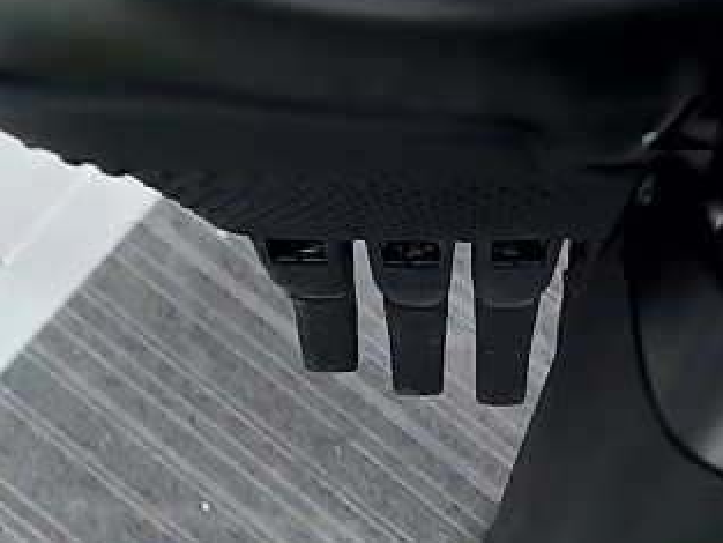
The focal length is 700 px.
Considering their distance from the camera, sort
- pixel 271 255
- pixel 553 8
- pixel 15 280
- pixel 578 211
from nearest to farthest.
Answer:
pixel 553 8
pixel 578 211
pixel 271 255
pixel 15 280

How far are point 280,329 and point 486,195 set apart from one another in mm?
575

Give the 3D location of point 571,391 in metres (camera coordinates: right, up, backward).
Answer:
(0.023, -0.013, -0.074)

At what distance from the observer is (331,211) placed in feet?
0.264

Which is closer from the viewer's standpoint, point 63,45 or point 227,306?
point 63,45

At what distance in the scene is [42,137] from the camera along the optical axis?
2.75 inches

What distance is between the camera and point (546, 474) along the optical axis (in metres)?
0.077

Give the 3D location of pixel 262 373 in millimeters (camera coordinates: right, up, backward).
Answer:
(-86, -90, -629)

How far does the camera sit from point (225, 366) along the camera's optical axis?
2.075 ft

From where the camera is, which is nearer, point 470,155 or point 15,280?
point 470,155

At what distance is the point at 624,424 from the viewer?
0.217 ft

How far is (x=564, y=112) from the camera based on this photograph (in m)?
0.057

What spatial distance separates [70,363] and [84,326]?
0.034 meters

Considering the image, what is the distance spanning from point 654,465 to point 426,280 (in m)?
0.071

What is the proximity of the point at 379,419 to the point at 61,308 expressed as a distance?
0.288m

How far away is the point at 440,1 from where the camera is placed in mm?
53

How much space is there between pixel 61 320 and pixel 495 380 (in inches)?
21.77

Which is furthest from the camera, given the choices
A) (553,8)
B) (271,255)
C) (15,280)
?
(15,280)

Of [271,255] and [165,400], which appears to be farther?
[165,400]

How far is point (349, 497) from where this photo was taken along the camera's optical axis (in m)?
0.592

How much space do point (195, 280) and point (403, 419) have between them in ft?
0.723

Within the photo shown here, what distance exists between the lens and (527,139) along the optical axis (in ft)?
0.196

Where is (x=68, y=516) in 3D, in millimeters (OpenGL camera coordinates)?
(-240, -204, -603)
